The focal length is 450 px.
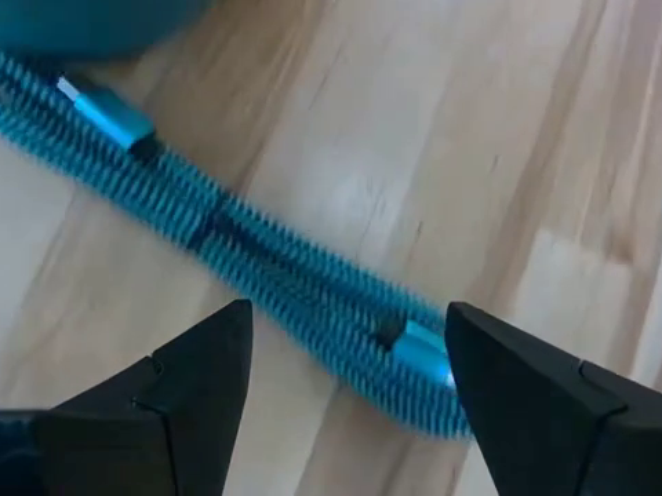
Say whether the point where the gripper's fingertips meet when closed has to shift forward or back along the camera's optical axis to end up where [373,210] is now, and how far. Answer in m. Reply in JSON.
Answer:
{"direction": "forward", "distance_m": 0.027}

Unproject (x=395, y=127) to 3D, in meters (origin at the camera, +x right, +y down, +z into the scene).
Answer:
(0.020, -0.038, 0.142)

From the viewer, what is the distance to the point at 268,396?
12.3cm

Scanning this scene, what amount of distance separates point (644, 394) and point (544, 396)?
0.013 metres

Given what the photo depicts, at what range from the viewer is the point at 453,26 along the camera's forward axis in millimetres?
151

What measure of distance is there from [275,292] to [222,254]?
0.057ft

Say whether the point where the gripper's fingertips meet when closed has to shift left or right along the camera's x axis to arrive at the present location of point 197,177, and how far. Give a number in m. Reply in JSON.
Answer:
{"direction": "left", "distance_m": 0.040}

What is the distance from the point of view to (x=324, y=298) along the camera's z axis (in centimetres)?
12.0

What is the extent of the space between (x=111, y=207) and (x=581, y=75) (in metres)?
0.160

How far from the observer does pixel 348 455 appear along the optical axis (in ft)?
0.409

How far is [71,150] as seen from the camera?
0.368 feet

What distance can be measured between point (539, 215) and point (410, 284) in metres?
0.050

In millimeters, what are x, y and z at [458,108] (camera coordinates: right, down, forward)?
(41, -45, 147)

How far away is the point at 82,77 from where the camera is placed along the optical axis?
114 mm

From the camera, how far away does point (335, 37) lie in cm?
14.3

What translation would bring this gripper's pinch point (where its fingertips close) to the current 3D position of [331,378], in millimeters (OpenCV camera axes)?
(-5, 17, 17)

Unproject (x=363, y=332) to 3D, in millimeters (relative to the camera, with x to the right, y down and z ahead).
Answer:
(9, 23, 120)

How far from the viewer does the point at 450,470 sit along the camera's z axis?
129mm

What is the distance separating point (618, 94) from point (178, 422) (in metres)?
0.174

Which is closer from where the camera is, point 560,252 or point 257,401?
point 257,401

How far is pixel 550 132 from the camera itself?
0.152m

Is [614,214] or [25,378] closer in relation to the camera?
[25,378]

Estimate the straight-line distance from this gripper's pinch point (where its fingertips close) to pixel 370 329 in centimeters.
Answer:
1.2

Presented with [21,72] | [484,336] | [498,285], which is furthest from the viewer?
[498,285]

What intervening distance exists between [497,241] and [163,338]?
104 mm

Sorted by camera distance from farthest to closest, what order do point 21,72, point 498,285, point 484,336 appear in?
point 498,285 → point 21,72 → point 484,336
